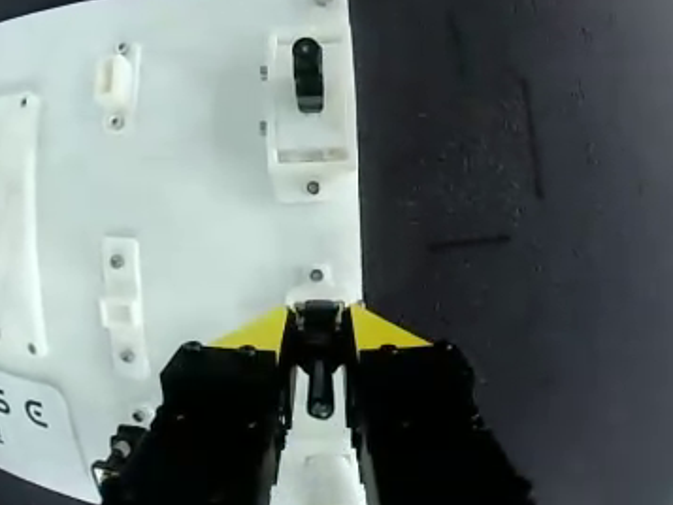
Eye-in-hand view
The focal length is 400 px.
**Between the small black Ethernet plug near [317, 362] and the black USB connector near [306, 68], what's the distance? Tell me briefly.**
I get 7.6 cm.

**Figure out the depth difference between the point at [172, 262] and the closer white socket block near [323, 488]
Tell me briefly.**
The point at [172, 262] is farther by 3.4 cm.

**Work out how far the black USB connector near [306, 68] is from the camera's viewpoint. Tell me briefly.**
About 9.4 cm.

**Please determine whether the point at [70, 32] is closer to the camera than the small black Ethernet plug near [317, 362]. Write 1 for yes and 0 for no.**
0

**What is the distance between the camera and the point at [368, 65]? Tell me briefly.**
Its depth is about 15.0 cm.

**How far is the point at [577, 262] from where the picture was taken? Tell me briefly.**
That's 16.9 cm.

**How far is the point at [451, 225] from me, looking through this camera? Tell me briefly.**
Somewhere near 16.0 cm.

